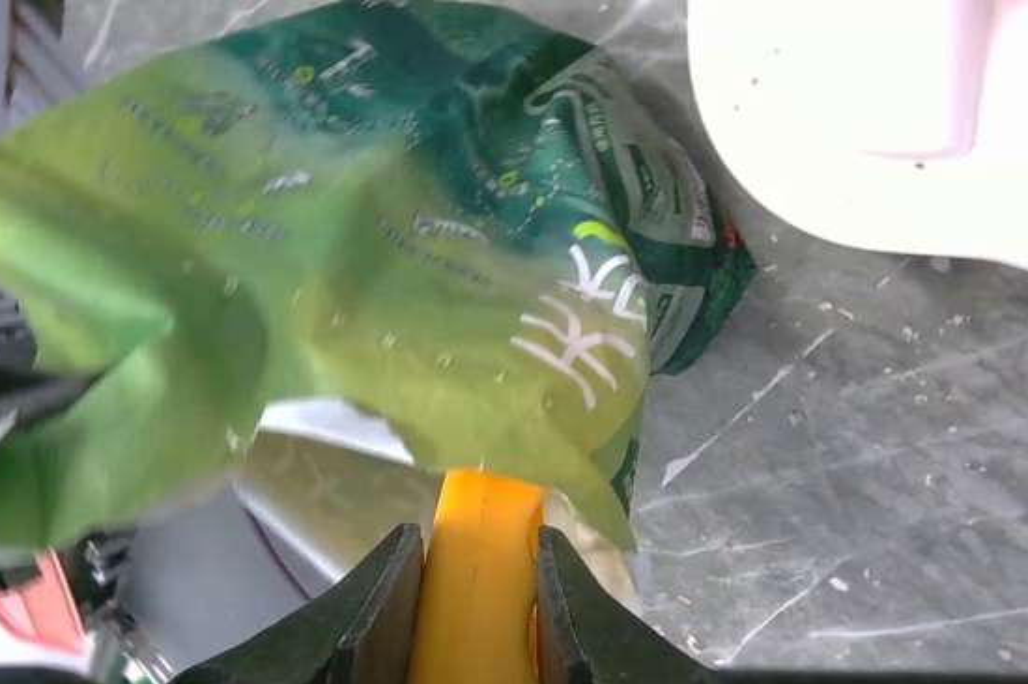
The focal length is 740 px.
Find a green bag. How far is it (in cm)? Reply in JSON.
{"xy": [404, 232], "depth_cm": 19.7}
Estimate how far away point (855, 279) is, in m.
0.278
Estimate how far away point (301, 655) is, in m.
0.080
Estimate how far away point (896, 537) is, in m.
0.303
